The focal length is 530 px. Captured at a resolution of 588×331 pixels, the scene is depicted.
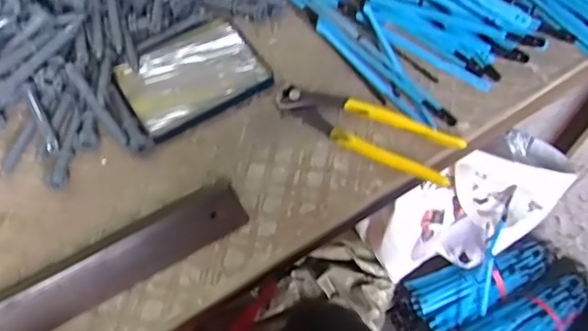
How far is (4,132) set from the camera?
476 millimetres

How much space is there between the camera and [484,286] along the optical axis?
0.92m

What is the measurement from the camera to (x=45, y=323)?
0.39 m

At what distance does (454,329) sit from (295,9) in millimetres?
663

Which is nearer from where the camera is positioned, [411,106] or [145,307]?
[145,307]

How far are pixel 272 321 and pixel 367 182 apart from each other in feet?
2.22

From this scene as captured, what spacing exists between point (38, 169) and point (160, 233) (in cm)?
13.4

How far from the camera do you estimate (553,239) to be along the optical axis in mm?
1043

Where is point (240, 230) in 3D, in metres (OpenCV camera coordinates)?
(-0.043, 0.052, 0.425)

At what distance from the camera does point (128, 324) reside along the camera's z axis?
39.1cm

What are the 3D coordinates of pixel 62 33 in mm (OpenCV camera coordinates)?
(-211, -120, 485)

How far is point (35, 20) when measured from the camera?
47.4 centimetres

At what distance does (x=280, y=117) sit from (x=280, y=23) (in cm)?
11.5

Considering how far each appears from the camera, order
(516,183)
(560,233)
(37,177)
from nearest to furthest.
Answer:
1. (37,177)
2. (516,183)
3. (560,233)

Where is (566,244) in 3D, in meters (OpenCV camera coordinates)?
(0.522, 0.151, 1.019)

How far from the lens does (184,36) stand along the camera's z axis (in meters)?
0.53

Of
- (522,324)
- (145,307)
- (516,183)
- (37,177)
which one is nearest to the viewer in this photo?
(145,307)

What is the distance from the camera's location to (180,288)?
1.327ft

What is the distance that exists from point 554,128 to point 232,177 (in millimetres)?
698

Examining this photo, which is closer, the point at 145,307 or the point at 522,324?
the point at 145,307

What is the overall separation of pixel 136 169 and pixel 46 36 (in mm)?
150

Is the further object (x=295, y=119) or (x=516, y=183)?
(x=516, y=183)

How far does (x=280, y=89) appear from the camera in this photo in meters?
0.49
